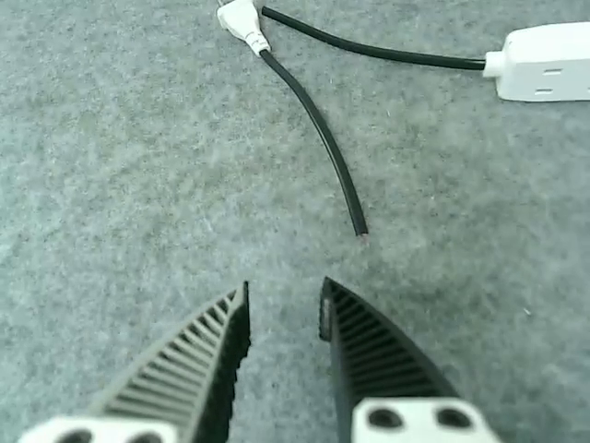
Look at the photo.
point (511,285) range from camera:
16.3 cm.
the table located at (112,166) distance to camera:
22.2 cm.
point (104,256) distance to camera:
19.8 cm.
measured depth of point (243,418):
15.6 cm.
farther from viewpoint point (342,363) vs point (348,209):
Point (348,209).
